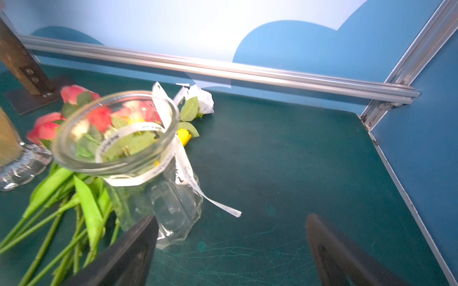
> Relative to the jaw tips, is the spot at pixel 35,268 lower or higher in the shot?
lower
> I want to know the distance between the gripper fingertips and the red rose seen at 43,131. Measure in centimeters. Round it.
43
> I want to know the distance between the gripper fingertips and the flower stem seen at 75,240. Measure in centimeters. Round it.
26
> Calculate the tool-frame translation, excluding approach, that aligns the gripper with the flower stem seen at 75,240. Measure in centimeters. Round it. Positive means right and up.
-21, -13
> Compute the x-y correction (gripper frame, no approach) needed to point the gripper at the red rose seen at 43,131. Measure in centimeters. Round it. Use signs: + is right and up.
-37, -5
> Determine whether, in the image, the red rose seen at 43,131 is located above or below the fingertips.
above
